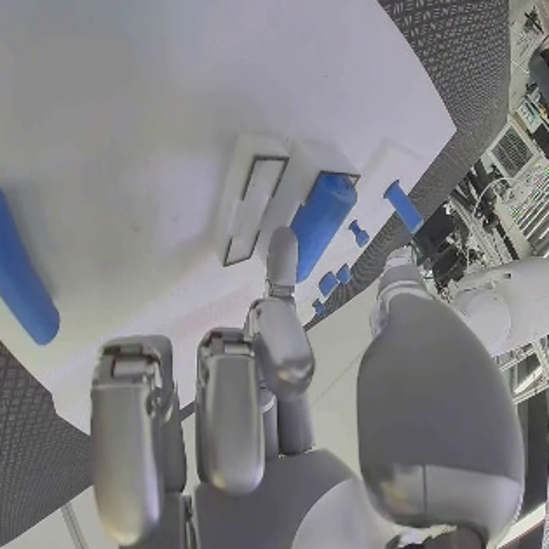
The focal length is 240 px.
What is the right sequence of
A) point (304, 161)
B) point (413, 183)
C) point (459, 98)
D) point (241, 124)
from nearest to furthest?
point (241, 124) → point (304, 161) → point (459, 98) → point (413, 183)

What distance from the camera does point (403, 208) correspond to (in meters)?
0.204

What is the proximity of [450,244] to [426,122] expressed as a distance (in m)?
1.694

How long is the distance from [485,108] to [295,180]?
1.172 feet

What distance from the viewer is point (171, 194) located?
9.3 centimetres

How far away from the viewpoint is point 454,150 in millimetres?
279

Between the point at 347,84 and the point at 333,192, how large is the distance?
47 millimetres

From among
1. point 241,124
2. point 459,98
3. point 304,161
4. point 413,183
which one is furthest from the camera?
point 413,183

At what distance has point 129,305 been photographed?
0.117 meters

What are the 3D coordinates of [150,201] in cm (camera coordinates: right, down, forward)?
(-5.0, -2.4, 8.8)

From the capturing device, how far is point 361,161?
6.24 inches

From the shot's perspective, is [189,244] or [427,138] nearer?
[189,244]

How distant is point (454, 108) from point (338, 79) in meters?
0.198

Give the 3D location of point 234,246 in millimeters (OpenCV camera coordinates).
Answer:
(-22, -12, 128)

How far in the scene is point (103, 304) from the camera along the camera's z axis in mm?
102

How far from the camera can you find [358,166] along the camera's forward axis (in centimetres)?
16.1

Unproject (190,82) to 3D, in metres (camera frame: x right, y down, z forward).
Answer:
(-0.029, -0.050, 0.067)

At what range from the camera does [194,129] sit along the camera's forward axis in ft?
0.262

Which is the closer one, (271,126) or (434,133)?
(271,126)

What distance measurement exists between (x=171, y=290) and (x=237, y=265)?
4.8 cm

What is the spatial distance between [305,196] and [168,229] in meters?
0.069

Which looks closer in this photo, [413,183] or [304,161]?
[304,161]

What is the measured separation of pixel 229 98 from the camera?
0.079 metres
